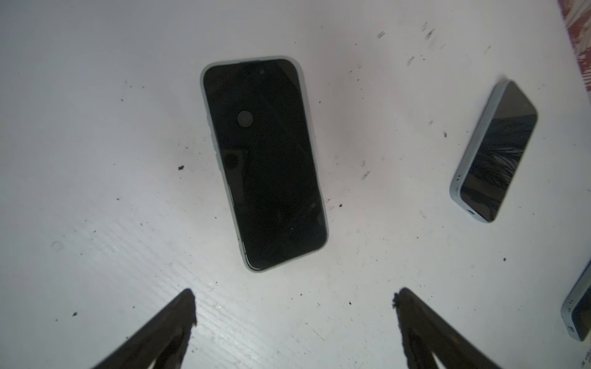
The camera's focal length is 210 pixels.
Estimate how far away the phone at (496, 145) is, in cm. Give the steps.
Physical span ~ 15.0 cm
Endpoints: (468, 212), (520, 89)
Span in the image = sqrt((520 - 468)**2 + (212 - 89)**2) = 134 px
Distance = focal length * physical span / span in the image = 210 * 15.0 / 134 = 23.5 cm
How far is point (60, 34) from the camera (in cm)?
12.6
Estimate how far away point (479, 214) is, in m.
0.237
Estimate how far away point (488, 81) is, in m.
0.244
